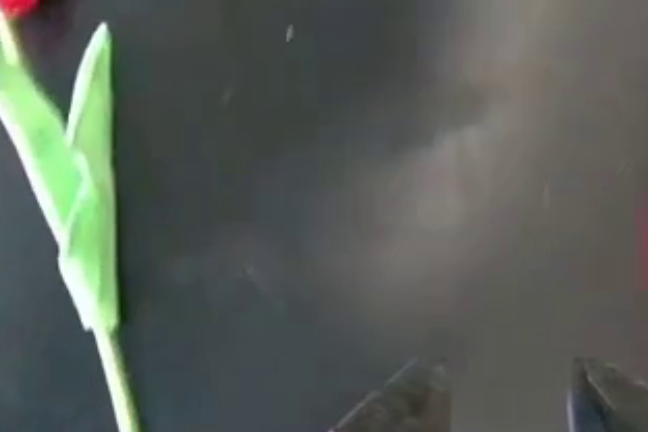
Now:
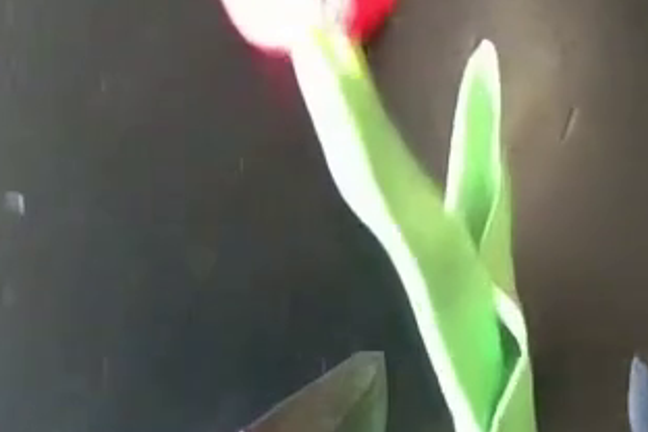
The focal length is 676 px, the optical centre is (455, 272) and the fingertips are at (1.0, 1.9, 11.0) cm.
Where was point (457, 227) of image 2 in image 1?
[53, 118]
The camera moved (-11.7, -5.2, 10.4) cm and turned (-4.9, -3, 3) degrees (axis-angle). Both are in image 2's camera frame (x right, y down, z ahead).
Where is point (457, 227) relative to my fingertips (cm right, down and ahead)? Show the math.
Same point in image 1: (53, 118)
Lens distortion: small
Without the rotation = (53, 118) rotated by (4.9, 3, -3) degrees = (83, 82)
Disparity in x = 83 - 457 = -374 px
Pixels from centre = 83 - 455 = -372 px
Depth = (focal length · move right - pixels from centre · move ahead) / disparity = (676 · (-11.7) - (-372) · 10.4) / (-374) = (-7909.2 - (-3868.8)) / (-374) = -4040.4 / (-374) = 10.8 cm
Right of the camera = (x - centre x) · depth / focal length = (457 - 455) · 10.8 / 676 = 0.0 cm
Down from the camera = (y - centre y) · depth / focal length = (227 - 272) · 10.8 / 676 = -0.7 cm
From the fingertips = (right, down, depth) - fingertips = (0.0, -0.7, 10.8) - (1.0, 1.9, 11.0) = (-1.0, -2.6, -0.2) cm
Would the fingertips close on that exact spot? no
